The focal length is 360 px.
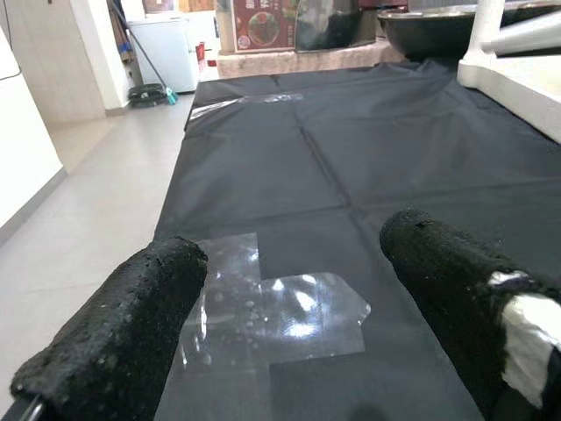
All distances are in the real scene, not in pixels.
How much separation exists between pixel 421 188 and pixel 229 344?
0.198 m

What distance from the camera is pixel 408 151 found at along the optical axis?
13.95 inches

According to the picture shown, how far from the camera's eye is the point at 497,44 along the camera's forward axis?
52.3cm

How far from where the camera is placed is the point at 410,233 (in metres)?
0.089

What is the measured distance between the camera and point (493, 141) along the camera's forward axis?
0.366 m

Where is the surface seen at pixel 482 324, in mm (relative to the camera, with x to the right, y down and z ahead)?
(35, 20, 64)

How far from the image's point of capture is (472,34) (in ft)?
1.736

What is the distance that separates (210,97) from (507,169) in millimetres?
432

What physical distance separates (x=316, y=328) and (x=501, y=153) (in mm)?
274

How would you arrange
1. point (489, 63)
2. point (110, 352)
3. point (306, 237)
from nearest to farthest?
point (110, 352) → point (306, 237) → point (489, 63)

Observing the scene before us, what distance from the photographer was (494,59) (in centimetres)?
53.0

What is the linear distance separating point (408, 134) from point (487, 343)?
36.2 centimetres

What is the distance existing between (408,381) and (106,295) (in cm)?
13.1

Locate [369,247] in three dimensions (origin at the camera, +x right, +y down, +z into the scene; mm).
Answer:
(53, 23, 226)

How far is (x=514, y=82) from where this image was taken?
1.430ft

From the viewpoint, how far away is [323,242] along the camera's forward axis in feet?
0.769

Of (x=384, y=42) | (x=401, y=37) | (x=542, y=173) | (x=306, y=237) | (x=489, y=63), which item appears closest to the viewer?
(x=306, y=237)

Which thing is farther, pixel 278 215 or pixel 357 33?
pixel 357 33

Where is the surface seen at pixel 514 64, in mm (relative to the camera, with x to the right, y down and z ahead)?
(330, -211, 517)

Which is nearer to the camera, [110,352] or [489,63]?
[110,352]

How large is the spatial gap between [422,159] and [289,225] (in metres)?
0.163

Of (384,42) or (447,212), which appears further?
(384,42)

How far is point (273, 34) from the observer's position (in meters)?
0.989
